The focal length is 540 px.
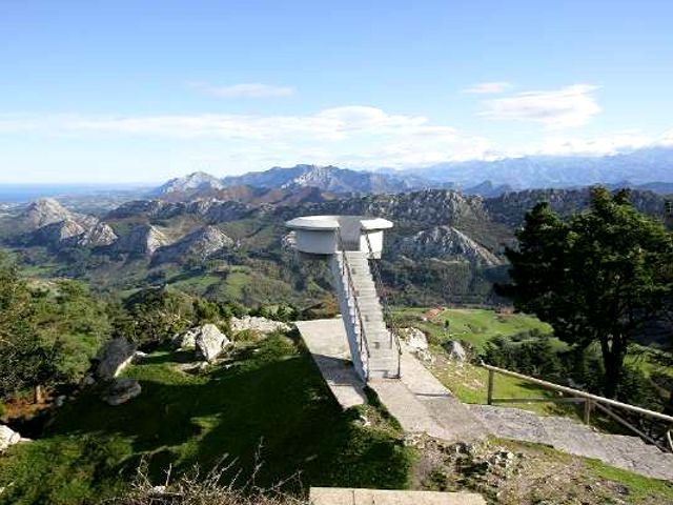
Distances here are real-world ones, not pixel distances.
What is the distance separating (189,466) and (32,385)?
20542 mm

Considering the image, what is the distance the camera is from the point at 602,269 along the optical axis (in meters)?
23.0

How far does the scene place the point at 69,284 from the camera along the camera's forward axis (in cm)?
4588

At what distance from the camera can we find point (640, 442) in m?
15.7

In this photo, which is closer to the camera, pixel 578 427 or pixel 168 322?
pixel 578 427

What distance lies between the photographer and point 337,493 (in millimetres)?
7195

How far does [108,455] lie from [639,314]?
24.6 meters

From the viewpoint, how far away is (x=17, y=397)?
101 ft

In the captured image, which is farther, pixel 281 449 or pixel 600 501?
pixel 281 449

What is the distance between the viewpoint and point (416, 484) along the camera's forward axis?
36.9 feet

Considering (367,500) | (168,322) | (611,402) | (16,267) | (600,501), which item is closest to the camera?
(367,500)

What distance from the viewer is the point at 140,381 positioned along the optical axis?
75.2ft

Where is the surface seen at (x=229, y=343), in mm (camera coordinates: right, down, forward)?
(-5028, 4285, 25547)

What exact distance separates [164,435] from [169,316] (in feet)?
59.8

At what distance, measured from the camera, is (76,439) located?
1981 cm

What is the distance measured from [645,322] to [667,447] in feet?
35.0

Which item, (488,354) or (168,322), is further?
(488,354)

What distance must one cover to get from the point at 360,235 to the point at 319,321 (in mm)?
6064

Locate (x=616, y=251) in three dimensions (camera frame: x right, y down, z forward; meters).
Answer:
(11.84, -0.02, 22.91)

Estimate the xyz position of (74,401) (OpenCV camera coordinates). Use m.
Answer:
(-11.25, 6.38, 23.25)

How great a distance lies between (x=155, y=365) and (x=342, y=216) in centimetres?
1057

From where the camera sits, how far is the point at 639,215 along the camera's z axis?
24156 mm

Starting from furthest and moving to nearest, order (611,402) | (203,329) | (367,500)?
(203,329), (611,402), (367,500)
